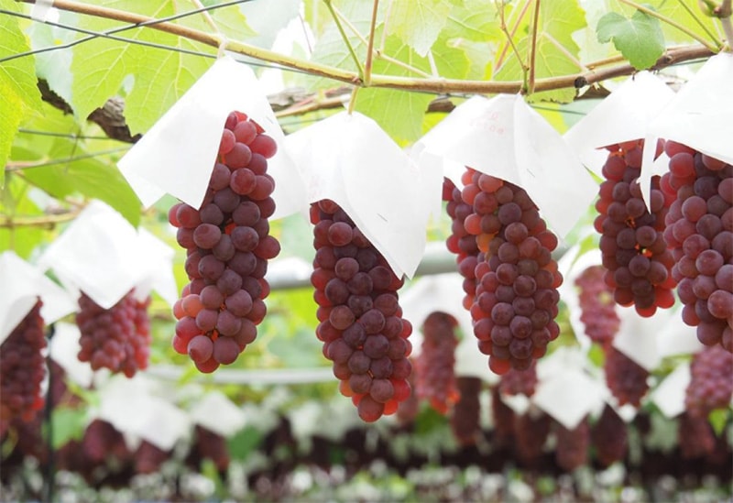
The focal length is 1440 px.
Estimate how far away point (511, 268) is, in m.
1.140
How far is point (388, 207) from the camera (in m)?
1.115
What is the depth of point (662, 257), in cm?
116.8
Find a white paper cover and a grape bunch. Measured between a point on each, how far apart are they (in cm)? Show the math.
White paper cover: pixel (202, 137), depth ≈ 106.5 cm
Grape bunch: pixel (227, 249), depth ≈ 105.6 cm
Gap across the image ≈ 8.5 cm
Depth gap = 106.5 - 105.6 = 0.9 cm
Straight-line distance = √(gap across the image² + depth gap²) = √(8.5² + 0.9²) = 8.5 cm
